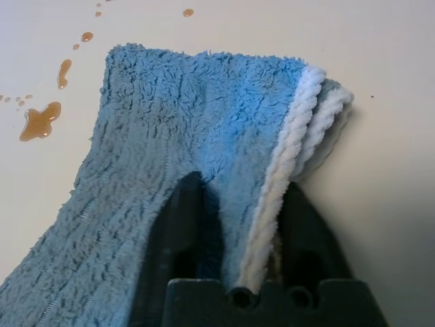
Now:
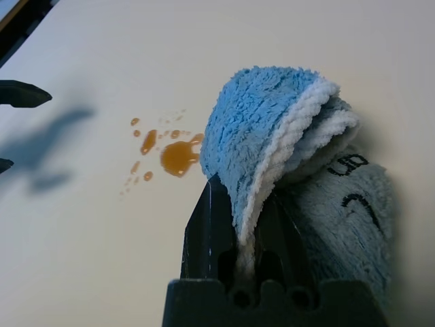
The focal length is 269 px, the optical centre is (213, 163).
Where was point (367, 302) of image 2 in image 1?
on the gripper
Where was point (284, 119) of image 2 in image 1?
moved
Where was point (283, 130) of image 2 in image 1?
moved
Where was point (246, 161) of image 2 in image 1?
moved
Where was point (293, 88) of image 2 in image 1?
moved
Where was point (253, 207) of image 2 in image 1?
moved
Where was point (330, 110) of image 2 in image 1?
on the gripper
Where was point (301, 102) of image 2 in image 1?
moved
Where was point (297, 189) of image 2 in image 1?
moved
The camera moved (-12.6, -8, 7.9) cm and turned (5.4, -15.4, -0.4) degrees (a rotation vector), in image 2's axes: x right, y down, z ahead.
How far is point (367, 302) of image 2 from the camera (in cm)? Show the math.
In image 1: it moves with the camera, so can't triangulate
Depth by eye: about 6.1 cm
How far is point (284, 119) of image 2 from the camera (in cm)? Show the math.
In image 1: it moved, so can't triangulate
Depth by eye: about 9.4 cm
